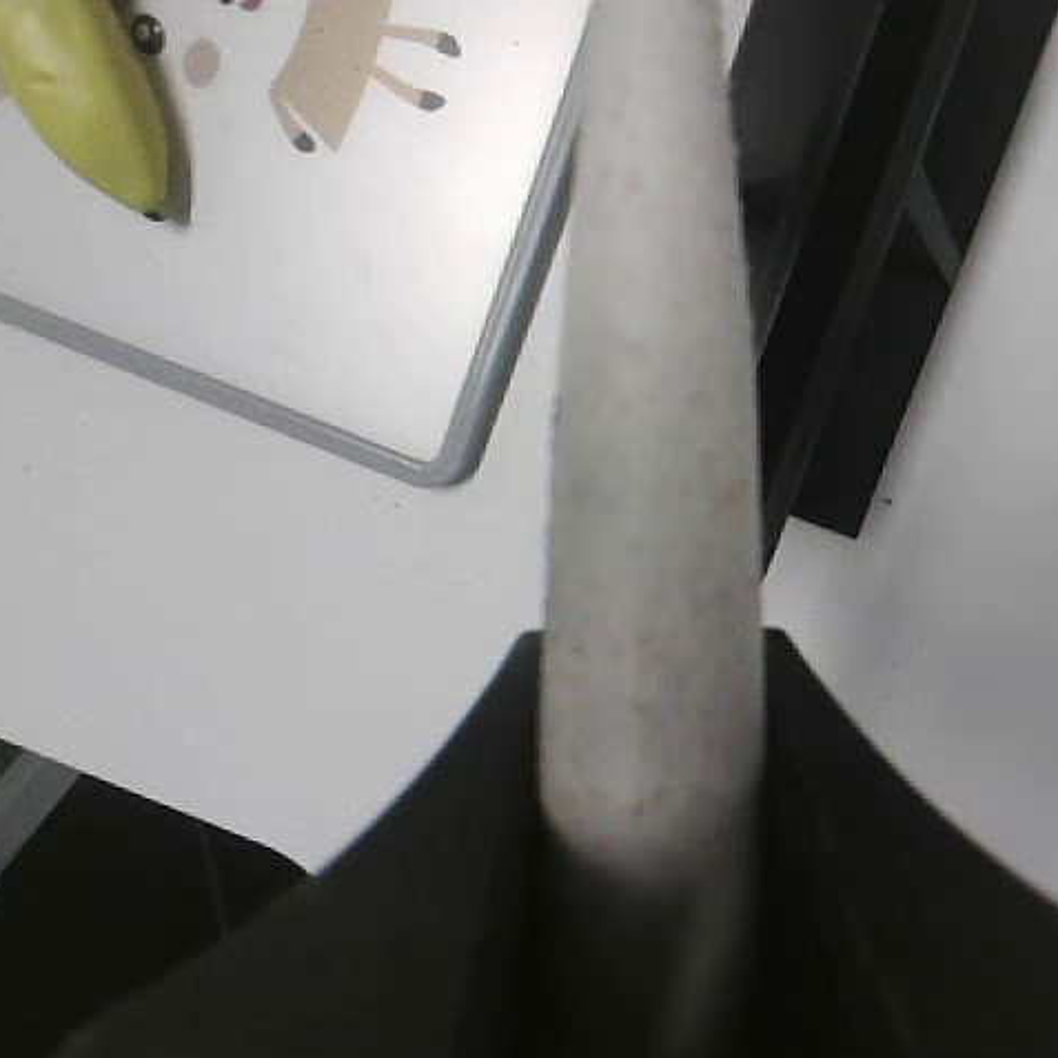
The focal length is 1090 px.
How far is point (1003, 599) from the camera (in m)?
0.322
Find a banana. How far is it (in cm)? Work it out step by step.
Position in the image: (67, 60)
Edges: (34, 124), (142, 67)
Apparent size = √((142 − 34)² + (124 − 67)²) = 122 px
Real size ≈ 3.2 cm
Depth = focal length × real size / apparent size = 1090 × 3.2 / 122 = 28.6 cm
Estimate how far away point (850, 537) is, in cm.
32.1
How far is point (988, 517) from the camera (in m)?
0.318
